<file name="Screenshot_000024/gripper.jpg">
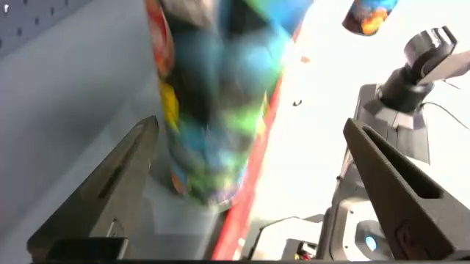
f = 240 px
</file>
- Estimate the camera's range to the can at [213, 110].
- 105 millimetres
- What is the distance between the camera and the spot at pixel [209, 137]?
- 118 millimetres
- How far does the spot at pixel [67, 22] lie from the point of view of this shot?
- 319 millimetres
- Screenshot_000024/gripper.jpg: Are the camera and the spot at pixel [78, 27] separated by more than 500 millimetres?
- No
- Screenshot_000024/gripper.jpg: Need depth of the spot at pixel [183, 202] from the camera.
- 207 millimetres
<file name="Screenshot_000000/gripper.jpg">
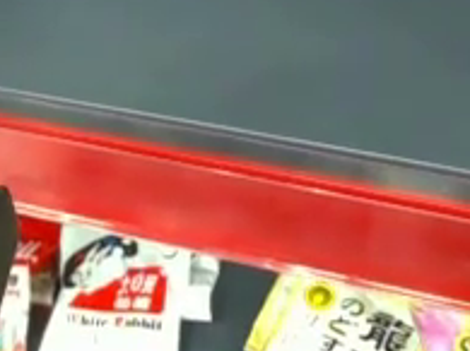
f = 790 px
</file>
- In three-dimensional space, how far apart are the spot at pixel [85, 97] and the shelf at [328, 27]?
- 94 millimetres
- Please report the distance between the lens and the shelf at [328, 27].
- 303 millimetres
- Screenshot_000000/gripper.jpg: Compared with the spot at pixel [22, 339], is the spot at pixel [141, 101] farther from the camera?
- No
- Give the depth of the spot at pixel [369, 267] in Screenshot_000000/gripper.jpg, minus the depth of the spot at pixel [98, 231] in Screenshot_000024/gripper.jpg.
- 195 millimetres
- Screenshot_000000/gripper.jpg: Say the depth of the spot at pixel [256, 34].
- 306 millimetres
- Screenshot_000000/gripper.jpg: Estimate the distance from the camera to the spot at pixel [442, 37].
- 290 millimetres
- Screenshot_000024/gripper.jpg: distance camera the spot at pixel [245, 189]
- 222 millimetres
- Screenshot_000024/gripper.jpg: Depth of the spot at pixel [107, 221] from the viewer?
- 76 millimetres
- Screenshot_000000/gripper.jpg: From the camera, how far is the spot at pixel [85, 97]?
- 297 millimetres
